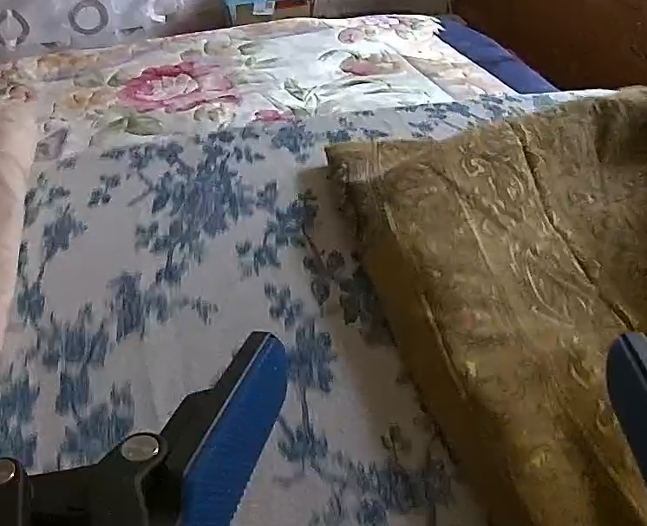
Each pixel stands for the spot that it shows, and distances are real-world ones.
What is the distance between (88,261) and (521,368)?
0.220 m

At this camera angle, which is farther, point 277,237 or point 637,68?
point 637,68

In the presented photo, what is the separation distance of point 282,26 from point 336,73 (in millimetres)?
374

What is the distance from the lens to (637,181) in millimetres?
290

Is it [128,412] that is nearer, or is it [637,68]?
[128,412]

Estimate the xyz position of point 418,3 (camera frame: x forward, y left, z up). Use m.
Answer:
(2.140, -0.381, 1.137)

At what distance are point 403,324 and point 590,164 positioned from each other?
0.174 metres

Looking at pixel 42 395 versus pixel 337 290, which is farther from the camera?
pixel 337 290

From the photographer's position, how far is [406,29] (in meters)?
1.407

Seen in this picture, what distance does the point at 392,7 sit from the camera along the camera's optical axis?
2117 mm

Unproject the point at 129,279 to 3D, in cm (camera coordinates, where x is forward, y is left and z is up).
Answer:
(26.2, 9.9, -1.0)

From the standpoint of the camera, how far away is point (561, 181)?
0.288 m

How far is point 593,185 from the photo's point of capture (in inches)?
11.35

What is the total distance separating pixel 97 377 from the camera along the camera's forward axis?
21.5cm

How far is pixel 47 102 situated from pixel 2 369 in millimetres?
1000

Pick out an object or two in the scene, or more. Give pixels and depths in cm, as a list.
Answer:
- brown-gold patterned garment (598, 284): 22.9 cm
- bed (130, 250): 27.9 cm

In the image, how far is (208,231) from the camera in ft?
0.958

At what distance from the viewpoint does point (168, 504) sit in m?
0.075
